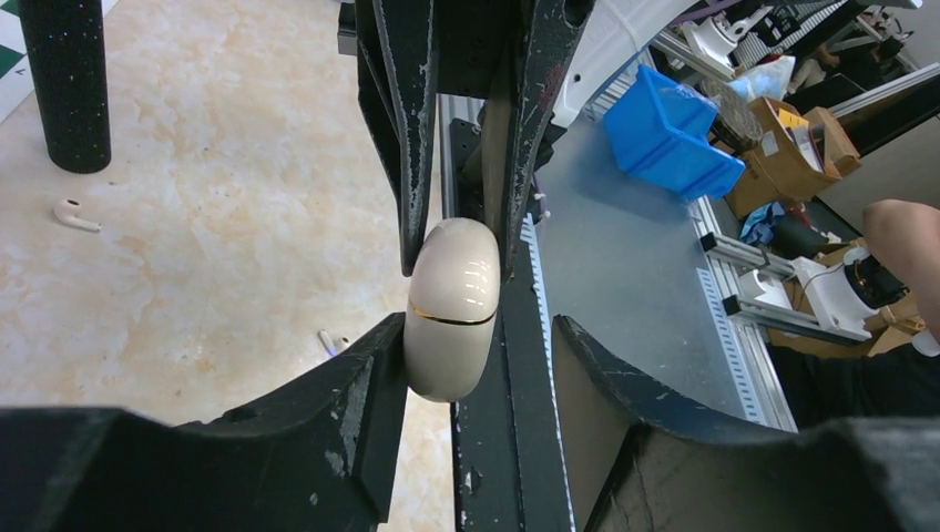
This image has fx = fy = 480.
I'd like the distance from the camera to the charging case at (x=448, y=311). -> 11.2 cm
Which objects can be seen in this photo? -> Glossy white case, earbuds, robot grippers, blue bin, cardboard boxes
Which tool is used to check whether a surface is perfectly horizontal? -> A spirit level
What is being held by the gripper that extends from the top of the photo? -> A glossy, off-white rounded case
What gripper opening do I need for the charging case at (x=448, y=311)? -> 2.2 cm
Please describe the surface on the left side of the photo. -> It is a pale, cream-coloured surface with a mottled, marble-like pattern.
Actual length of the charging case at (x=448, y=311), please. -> 4.9 cm
